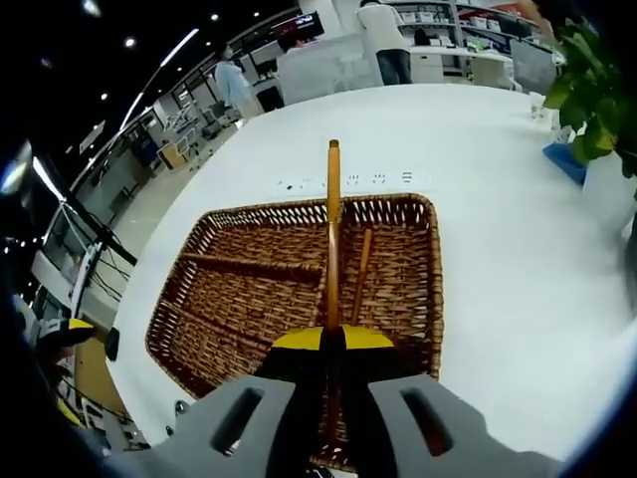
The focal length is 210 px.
Input: Check whether the distance from the camera to the spot at (288, 309) exceeds 34 centimeters.
Output: No.
Input: Is the spot at (227, 339) out past 12 centimeters from the camera?
Output: Yes.
Input: Which is closest to the camera between the spot at (169, 319) and the spot at (207, 148)?
Output: spot at (169, 319)
Input: Check: the spot at (276, 132) nearer than 90 centimeters to camera?
Output: Yes.
Input: Between the spot at (209, 88) and the spot at (508, 254), which is further from where the shot was taken?
Output: spot at (209, 88)
Input: what is distance between the spot at (227, 339) and the spot at (508, 254)
(Unit: cm)
Output: 34.4
